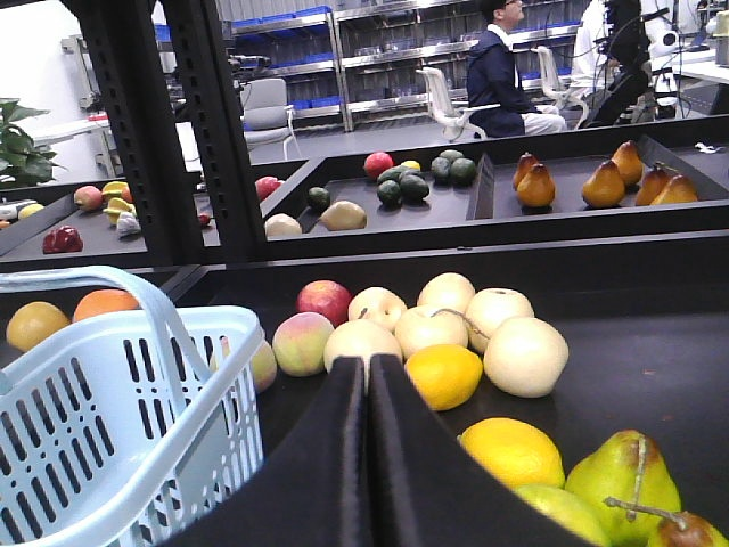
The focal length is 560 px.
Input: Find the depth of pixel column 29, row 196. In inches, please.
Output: 72.2 inches, roughly.
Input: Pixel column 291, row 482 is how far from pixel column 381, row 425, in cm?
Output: Best guess: 2.4 centimetres.
